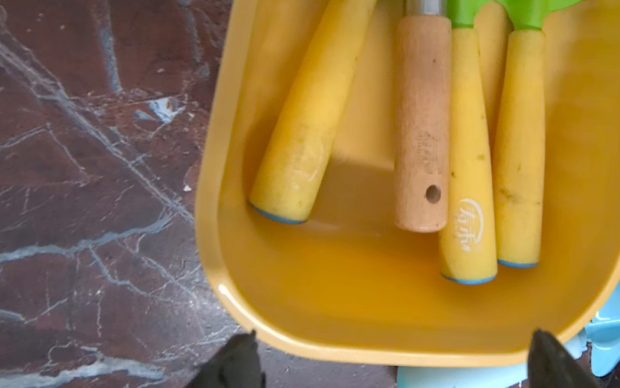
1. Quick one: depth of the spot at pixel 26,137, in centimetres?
Approx. 17.3 centimetres.
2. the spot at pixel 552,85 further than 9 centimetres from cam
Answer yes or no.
Yes.
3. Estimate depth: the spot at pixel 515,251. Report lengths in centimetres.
Approx. 16.7 centimetres.
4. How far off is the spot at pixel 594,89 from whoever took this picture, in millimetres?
Approx. 157 millimetres.
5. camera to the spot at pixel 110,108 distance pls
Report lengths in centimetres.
Approx. 17.1 centimetres.
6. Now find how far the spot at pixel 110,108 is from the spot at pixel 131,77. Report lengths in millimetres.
Approx. 14 millimetres.
